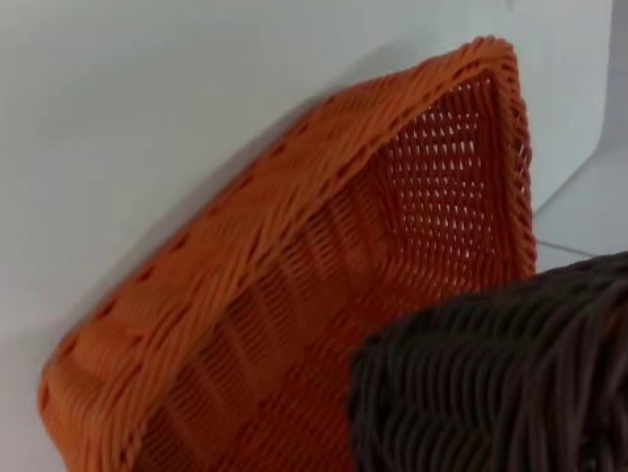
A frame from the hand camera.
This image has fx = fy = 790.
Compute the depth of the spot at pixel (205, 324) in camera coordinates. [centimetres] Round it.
27
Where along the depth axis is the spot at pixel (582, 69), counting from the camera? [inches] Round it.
27
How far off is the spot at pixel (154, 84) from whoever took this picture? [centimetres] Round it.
34
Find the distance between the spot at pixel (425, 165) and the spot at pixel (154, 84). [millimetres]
176
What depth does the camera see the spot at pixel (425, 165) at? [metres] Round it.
0.45
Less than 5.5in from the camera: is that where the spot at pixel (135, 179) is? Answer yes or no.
no
